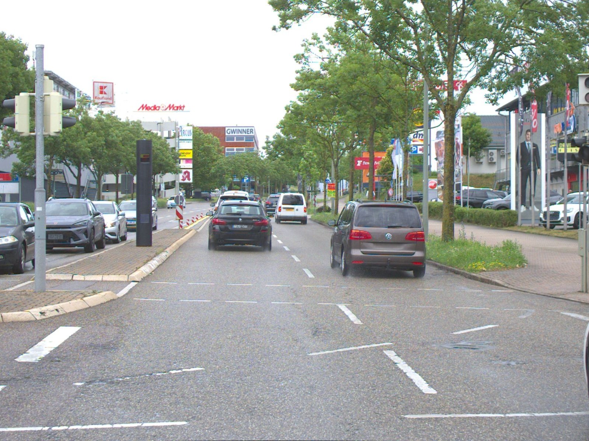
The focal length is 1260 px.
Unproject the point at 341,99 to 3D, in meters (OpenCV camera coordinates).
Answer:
(2.03, -5.16, 54.29)

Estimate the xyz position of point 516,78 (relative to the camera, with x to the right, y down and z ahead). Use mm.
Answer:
(5514, -3520, 31403)

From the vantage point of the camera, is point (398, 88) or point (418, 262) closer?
point (418, 262)

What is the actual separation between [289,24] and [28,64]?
116 feet

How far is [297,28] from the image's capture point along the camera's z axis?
118 ft

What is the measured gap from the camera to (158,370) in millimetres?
11311

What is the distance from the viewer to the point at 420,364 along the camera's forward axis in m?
12.1

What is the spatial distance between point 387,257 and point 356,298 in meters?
4.84

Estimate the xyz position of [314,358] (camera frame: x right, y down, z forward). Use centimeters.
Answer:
(19, 134, 1233)

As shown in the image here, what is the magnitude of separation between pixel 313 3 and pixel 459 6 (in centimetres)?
457

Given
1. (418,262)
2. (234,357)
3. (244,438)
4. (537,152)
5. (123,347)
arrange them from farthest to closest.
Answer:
(537,152)
(418,262)
(123,347)
(234,357)
(244,438)

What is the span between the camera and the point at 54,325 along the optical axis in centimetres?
1485

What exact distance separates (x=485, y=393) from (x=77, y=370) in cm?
357

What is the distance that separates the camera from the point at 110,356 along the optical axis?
40.2 ft

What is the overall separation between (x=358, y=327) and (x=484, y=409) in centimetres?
602

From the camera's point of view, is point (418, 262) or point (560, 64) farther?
point (560, 64)

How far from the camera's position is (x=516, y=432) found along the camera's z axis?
844cm

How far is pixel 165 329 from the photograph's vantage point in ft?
48.5

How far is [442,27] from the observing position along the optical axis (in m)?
35.3

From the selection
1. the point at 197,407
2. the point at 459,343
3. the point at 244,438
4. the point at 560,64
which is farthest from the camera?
the point at 560,64

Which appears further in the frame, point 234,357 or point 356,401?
point 234,357

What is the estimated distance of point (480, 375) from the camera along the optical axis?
11326mm

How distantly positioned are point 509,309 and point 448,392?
9291mm
